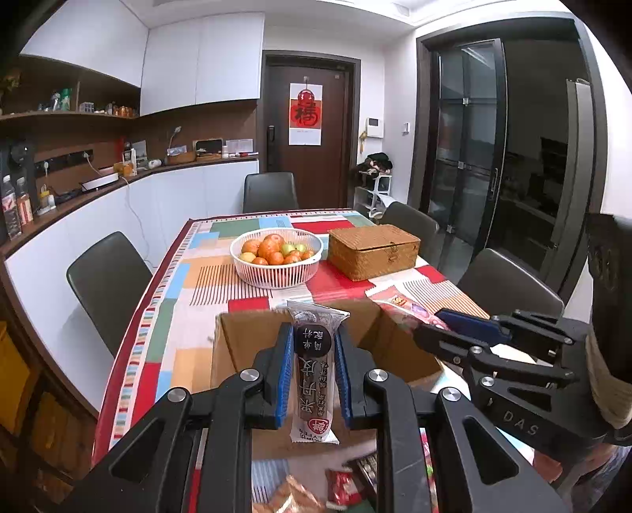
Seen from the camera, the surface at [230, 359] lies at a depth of 11.9 in.
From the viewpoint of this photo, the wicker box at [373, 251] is 24.4 in away.
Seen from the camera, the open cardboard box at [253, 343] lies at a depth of 12.5 in.
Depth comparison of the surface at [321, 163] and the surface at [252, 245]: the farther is the surface at [321, 163].
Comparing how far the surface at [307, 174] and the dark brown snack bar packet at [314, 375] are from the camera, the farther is the surface at [307, 174].
